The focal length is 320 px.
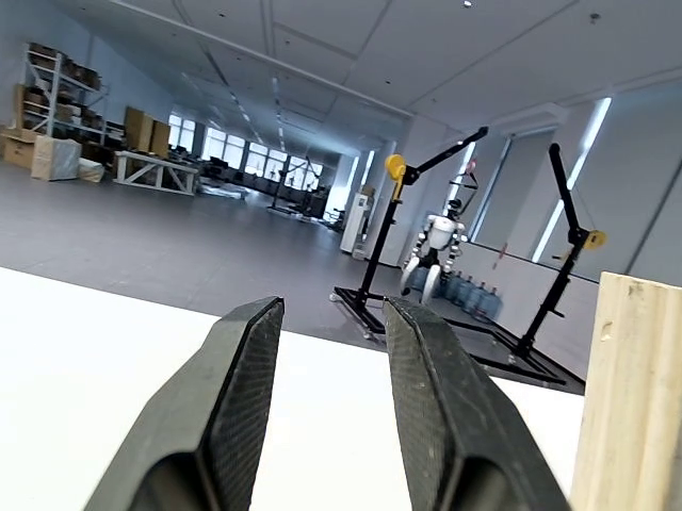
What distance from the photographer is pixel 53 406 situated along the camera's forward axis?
0.270m

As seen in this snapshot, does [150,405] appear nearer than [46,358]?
Yes

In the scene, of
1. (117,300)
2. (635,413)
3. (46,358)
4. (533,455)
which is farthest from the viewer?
(117,300)

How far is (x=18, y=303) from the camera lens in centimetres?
38.7

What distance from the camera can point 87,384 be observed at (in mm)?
303

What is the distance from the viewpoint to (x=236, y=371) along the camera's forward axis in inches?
2.47

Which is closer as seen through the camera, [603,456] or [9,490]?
[603,456]

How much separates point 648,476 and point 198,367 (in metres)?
0.150

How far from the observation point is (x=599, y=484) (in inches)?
4.83

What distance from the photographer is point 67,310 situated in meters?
0.406

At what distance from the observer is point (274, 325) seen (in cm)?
8.6

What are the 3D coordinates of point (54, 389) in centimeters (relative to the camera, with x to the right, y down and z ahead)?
(-25.4, 9.8, 28.6)

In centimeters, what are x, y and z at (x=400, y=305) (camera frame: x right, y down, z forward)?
(1.6, 0.7, 8.9)

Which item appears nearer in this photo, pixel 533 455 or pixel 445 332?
pixel 533 455

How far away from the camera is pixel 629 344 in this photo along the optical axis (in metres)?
0.120

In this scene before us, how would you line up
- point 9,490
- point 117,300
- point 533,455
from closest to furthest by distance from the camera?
1. point 533,455
2. point 9,490
3. point 117,300

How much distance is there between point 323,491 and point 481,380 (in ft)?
0.867

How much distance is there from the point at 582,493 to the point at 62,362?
419 millimetres

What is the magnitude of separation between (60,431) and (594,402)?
0.349m

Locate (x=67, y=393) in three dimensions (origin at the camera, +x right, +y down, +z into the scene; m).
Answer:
(-0.243, 0.102, 0.286)

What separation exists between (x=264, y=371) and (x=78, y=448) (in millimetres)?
264

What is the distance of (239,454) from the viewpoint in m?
0.063

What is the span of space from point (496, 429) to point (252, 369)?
48mm
